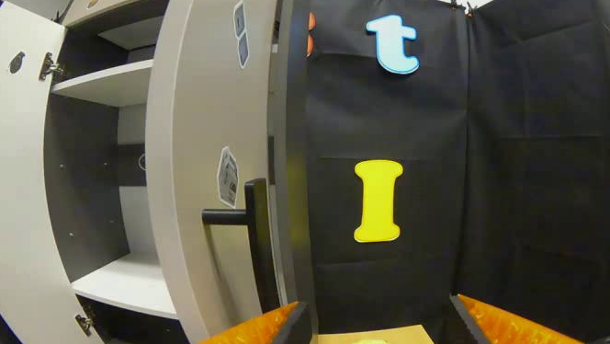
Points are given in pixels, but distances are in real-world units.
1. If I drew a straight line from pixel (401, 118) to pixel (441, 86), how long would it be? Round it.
I get 9 inches.
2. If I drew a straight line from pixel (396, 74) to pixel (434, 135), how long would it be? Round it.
I get 12 inches.
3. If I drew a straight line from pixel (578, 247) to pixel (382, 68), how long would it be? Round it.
I get 36 inches.
